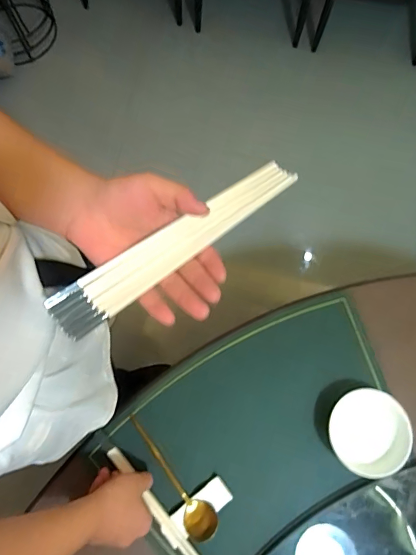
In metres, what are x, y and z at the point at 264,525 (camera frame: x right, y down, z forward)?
(0.081, 0.356, 0.589)

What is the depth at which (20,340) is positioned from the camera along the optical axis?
1.158 feet

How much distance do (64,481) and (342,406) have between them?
428 mm

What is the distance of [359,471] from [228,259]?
1206mm

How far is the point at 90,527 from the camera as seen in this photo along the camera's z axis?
464 millimetres

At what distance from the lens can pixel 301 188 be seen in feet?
6.00

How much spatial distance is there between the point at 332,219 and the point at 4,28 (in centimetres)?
150.9

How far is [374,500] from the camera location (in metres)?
0.59

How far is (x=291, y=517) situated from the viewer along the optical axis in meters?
0.59

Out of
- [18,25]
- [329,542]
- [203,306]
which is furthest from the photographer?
[18,25]

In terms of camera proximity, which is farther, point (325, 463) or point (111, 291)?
point (325, 463)

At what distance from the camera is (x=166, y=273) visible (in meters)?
0.39

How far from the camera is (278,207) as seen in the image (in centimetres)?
180.5

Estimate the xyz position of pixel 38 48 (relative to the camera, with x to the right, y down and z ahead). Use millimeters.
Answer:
(-720, -973, 1748)

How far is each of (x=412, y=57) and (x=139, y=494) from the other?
1.97 m

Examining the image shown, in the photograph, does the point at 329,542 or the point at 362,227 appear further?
the point at 362,227

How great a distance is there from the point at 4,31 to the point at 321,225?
4.870ft

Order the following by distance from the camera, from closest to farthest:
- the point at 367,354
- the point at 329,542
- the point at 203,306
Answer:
the point at 203,306 → the point at 329,542 → the point at 367,354

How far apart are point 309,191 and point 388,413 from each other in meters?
1.39

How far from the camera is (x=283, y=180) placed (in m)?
0.43

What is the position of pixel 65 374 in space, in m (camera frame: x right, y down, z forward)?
(-0.164, 0.111, 0.471)

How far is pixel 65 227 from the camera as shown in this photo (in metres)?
0.38

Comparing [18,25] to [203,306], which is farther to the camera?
[18,25]
